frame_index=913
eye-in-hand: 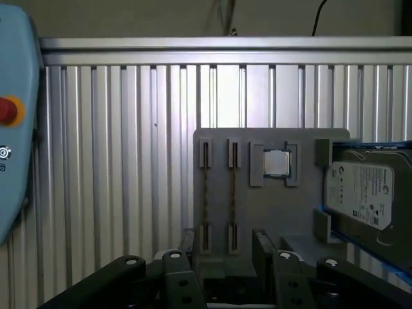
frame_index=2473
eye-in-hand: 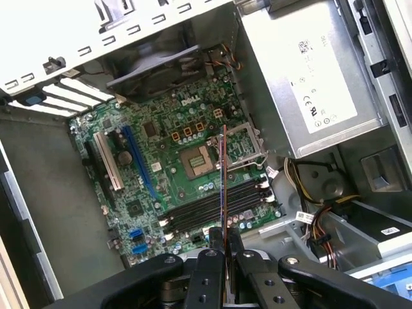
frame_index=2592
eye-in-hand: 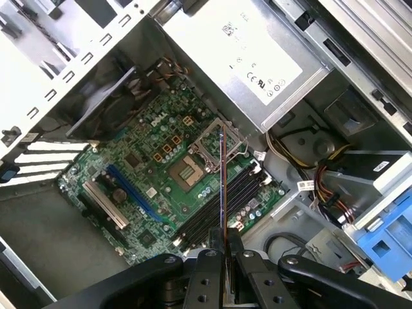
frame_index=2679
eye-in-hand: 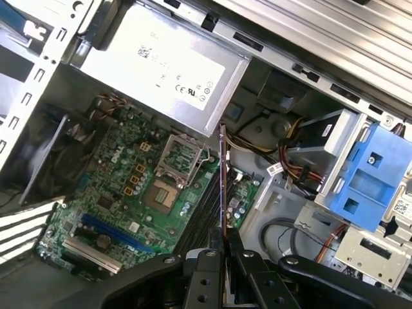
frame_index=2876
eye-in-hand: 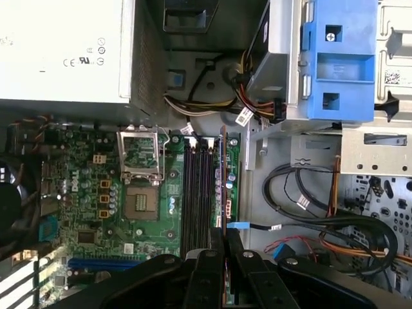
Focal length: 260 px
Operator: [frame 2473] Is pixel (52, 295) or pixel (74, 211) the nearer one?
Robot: Pixel (52, 295)
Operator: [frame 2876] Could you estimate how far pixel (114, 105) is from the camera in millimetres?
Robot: 182 mm
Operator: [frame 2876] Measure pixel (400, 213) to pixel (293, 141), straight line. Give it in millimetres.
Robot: 123 mm
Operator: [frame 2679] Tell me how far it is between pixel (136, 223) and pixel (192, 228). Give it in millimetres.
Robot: 81 mm
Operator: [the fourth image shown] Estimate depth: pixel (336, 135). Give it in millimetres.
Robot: 219 mm
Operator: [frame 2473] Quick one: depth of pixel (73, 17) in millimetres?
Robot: 371 mm
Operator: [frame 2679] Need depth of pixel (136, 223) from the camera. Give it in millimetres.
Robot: 363 mm
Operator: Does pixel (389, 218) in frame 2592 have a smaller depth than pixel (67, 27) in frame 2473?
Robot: Yes
